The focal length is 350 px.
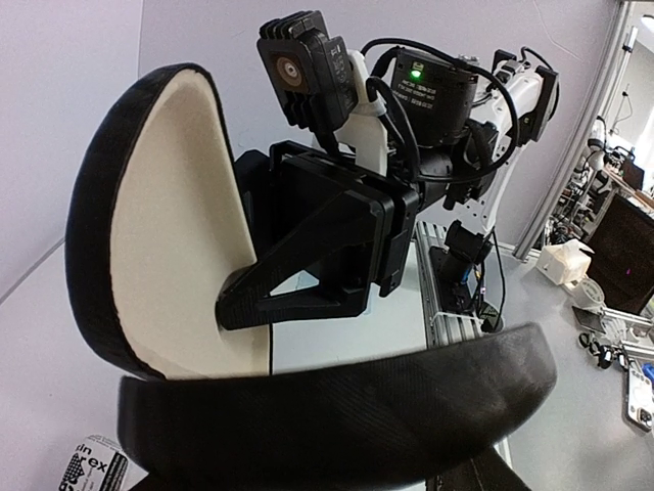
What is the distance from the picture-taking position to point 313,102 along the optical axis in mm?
146

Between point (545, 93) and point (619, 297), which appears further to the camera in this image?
point (619, 297)

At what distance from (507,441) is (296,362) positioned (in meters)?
0.339

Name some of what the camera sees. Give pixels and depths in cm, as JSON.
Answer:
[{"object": "lid", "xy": [174, 235], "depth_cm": 10.9}]

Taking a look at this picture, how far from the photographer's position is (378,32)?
24.12 inches

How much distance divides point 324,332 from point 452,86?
43.0cm

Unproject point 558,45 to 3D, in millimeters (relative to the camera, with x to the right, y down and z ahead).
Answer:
(522, -420, 548)

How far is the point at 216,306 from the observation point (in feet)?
0.453

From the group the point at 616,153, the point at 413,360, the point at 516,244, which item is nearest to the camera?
the point at 413,360

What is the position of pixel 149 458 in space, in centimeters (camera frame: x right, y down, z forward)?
(-3.5, 4.5, 5.7)

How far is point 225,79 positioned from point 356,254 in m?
0.693

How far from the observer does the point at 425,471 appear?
0.201ft

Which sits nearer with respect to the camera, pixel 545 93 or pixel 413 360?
pixel 413 360

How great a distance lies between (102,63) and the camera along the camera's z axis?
22.28 inches

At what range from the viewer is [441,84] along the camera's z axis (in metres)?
0.187

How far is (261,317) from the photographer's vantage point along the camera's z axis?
0.499 ft

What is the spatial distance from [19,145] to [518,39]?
96.6 cm

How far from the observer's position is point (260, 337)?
18.2 cm
